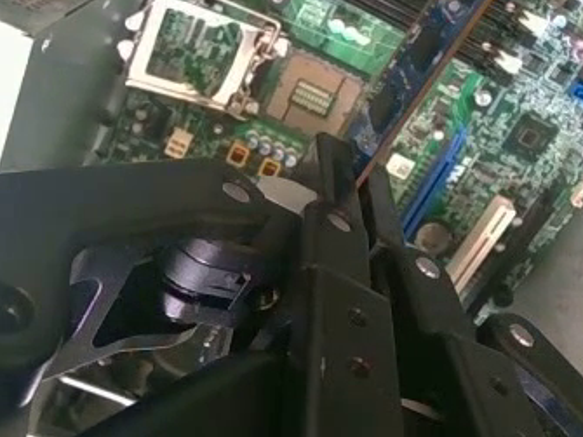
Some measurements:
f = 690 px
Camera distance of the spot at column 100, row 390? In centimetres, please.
25.3 cm
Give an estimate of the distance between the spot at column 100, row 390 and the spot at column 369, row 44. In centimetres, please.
19.9 cm
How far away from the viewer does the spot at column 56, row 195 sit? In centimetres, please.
9.0 cm
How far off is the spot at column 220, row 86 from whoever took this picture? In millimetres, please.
345 mm
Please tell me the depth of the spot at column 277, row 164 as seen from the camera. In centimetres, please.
36.0 cm
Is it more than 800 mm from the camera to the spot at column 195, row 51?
no
